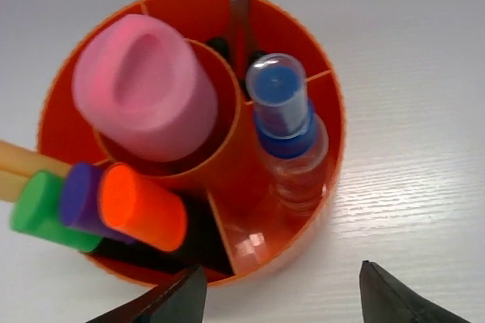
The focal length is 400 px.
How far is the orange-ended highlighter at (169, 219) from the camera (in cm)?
17.1
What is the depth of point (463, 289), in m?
0.253
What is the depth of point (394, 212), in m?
0.264
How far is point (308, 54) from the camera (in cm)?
18.7
